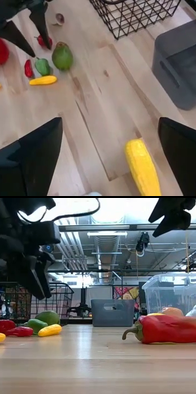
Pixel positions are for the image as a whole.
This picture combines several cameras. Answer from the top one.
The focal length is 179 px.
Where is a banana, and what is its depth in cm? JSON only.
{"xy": [143, 166], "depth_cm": 27.9}
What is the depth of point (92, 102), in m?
0.364
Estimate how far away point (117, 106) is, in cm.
35.7
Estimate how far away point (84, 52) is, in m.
0.418
